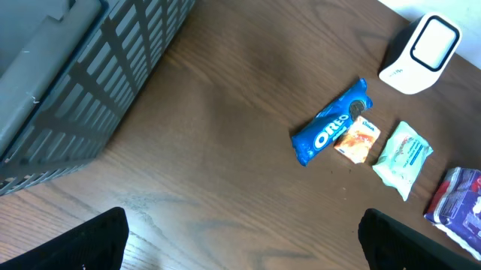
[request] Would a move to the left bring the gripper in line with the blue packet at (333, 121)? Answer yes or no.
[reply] No.
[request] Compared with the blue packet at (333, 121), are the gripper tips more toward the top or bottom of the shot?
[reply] The gripper tips are closer to the bottom edge than the blue packet at (333, 121).
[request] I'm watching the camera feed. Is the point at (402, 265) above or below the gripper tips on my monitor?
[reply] The point at (402, 265) appears below the gripper tips in the image.
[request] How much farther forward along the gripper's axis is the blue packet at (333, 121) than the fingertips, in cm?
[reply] The approach-axis offset between the TCP and the blue packet at (333, 121) is 31.1 cm.
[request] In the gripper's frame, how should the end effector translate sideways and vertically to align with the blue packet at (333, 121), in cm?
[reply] To line the gripper up with the blue packet at (333, 121) in its own frame, it should move 15.4 cm to the right and 8.8 cm down.
